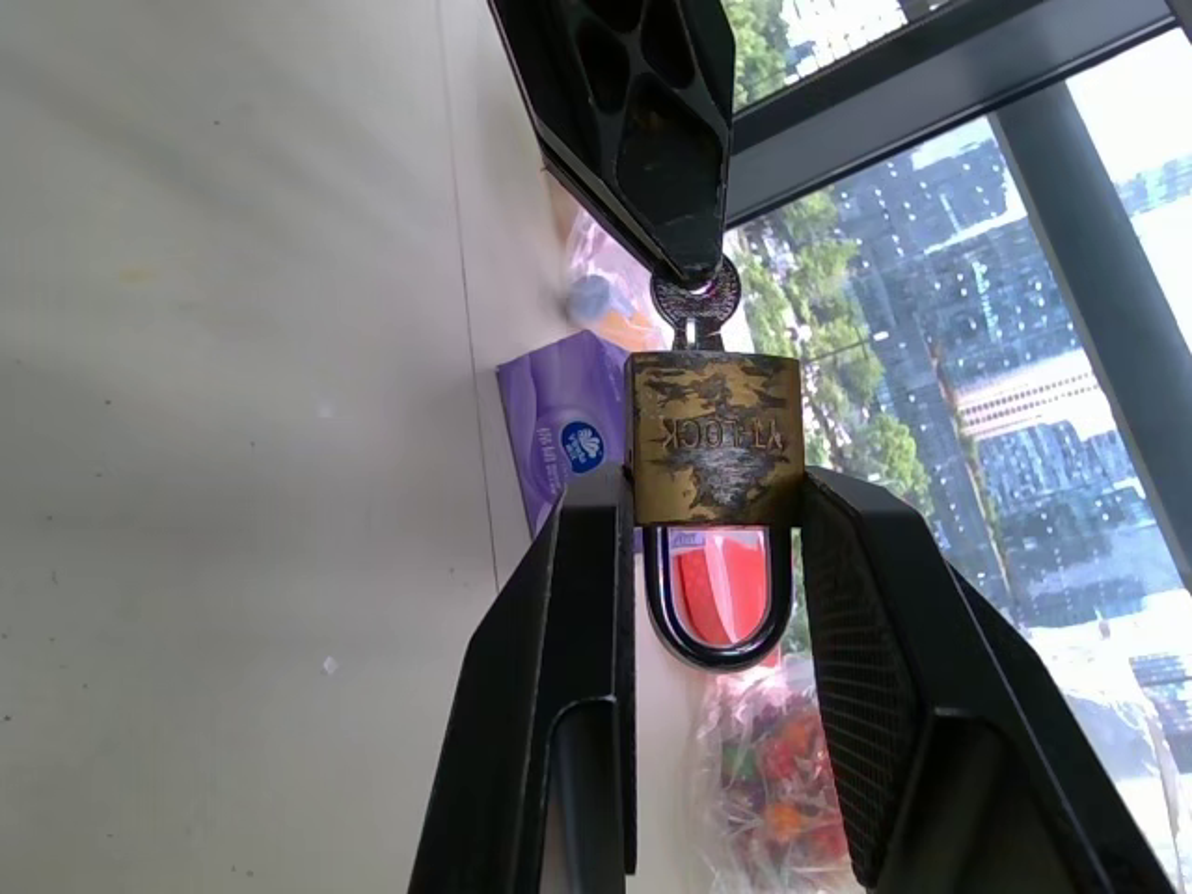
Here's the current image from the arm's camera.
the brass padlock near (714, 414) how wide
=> Best guess: 2.3 cm.
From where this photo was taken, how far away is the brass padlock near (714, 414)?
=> Maybe 9.8 cm.
